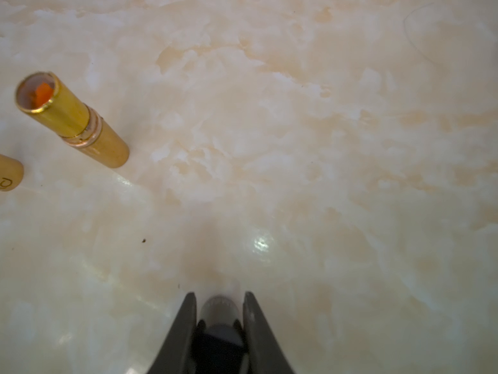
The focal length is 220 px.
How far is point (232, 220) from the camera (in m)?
0.12
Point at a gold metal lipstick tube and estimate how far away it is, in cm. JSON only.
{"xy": [45, 99], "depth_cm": 7.9}
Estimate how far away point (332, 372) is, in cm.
10.5
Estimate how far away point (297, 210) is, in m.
0.12
